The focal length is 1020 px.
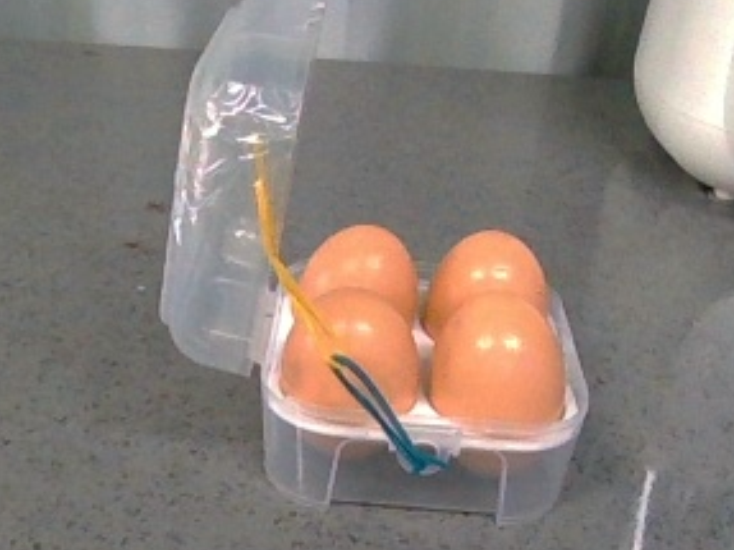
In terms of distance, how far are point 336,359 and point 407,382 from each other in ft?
0.08

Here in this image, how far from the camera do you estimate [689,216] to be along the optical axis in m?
0.56

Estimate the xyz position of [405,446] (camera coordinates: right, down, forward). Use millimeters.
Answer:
(11, 49, 291)

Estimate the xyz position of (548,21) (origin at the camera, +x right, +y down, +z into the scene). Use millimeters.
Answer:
(129, -180, 765)

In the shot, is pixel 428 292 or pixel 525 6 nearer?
pixel 428 292

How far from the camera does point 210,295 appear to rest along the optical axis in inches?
11.41

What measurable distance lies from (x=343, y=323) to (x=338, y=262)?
44 millimetres

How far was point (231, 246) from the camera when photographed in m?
0.28

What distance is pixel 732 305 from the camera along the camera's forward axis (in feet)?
1.53

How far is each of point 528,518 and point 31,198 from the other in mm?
316

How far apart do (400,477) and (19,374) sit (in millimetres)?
153

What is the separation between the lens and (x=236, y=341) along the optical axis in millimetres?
299

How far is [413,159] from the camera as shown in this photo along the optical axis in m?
0.61

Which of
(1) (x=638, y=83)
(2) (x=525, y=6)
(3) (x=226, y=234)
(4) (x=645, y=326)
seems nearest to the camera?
(3) (x=226, y=234)

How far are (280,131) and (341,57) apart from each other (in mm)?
525

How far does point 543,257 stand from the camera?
49.6 cm

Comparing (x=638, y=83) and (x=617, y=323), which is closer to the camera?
(x=617, y=323)

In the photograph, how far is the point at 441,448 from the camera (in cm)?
29.7

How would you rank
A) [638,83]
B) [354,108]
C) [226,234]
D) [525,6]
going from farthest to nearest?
[525,6], [354,108], [638,83], [226,234]

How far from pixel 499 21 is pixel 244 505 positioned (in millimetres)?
535

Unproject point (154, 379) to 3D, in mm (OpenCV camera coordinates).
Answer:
(-79, 39, 372)

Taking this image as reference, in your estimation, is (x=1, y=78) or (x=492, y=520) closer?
(x=492, y=520)

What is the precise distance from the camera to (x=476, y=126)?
0.68 m
